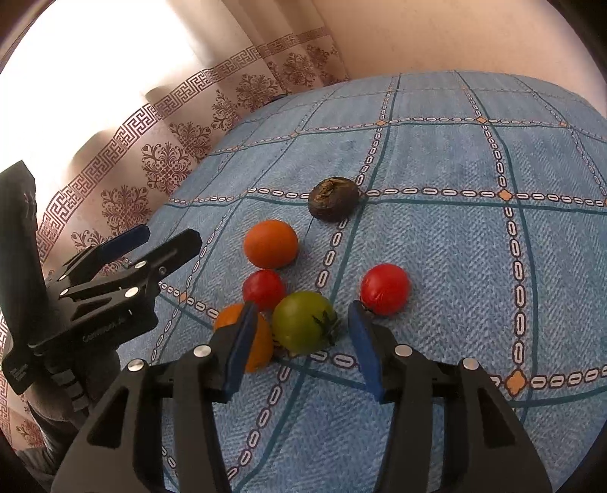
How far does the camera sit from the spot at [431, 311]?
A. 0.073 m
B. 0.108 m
B
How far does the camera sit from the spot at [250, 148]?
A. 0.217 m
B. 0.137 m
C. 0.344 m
C
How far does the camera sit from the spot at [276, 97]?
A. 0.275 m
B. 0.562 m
B
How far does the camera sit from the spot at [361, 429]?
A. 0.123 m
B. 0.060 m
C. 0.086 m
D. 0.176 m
C
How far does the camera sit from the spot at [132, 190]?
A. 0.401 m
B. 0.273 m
A
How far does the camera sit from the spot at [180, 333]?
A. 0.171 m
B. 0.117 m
A
